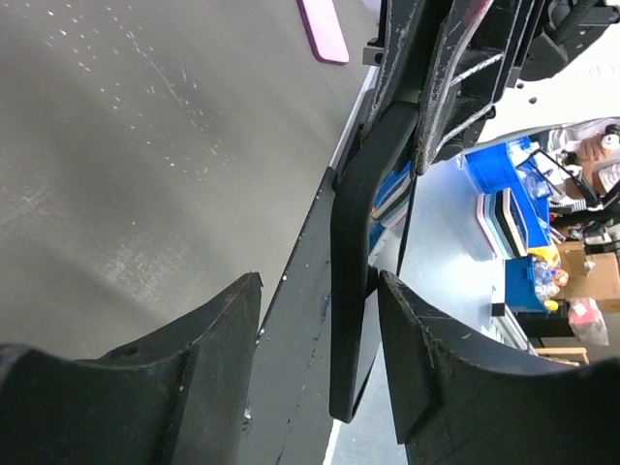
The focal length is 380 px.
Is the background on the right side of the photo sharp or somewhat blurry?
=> Somewhat blurry
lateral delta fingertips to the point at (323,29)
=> 0.5 centimetres right.
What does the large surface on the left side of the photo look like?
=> It is a smooth, flat grey surface with small pale specks and scuffs.
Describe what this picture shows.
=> Black gripper fingers reach in over a speckled grey surface near a black mechanical part, with blue bins, a cardboard box and other clutter in the background on the right.
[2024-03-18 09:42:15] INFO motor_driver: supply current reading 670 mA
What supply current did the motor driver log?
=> The motor driver logged a supply current of 670 mA.
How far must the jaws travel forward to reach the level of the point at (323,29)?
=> 41.3 centimetres.
